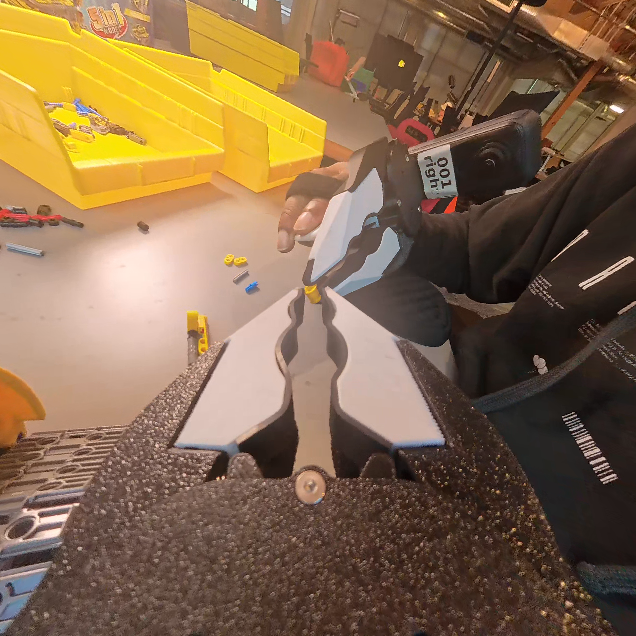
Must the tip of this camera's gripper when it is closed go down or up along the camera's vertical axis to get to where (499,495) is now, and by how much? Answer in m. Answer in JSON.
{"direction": "down", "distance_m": 0.051}

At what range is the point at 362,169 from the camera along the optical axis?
173mm

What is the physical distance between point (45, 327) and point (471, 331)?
15.59 inches

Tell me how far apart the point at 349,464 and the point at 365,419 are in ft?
0.473

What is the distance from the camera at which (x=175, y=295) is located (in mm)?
243

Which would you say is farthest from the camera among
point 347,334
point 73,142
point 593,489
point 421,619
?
point 73,142

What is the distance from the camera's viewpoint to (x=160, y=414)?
0.229 ft

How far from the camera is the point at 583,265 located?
0.219m

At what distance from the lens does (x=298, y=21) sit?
152.78 inches

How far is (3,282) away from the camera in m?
0.198

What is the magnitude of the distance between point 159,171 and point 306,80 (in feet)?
4.958

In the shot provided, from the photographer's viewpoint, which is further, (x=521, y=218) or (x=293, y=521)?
(x=521, y=218)

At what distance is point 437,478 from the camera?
57mm

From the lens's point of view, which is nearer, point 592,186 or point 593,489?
point 593,489

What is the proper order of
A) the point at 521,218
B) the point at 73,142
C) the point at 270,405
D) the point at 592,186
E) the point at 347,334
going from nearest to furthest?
the point at 270,405 < the point at 347,334 < the point at 592,186 < the point at 521,218 < the point at 73,142

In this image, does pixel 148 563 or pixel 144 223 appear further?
pixel 144 223

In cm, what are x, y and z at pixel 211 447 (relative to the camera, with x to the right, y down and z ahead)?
(-2.5, 3.1, 6.3)

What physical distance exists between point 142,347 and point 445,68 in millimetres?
6649

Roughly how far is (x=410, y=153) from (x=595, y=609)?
1.036 ft

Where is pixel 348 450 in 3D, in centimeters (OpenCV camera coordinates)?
(0.9, 3.7, 7.5)

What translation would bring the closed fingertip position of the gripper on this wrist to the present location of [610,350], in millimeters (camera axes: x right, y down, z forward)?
(192, 36, 22)

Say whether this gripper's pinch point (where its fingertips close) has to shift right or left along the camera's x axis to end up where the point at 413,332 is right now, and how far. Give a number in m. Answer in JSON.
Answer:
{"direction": "right", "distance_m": 0.109}

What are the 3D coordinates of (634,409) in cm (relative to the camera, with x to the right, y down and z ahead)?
(19.1, 5.5, 16.1)

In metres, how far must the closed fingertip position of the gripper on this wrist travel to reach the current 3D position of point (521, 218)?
0.306

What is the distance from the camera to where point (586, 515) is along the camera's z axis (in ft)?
0.521

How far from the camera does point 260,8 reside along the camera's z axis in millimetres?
2261

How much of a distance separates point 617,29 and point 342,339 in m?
7.079
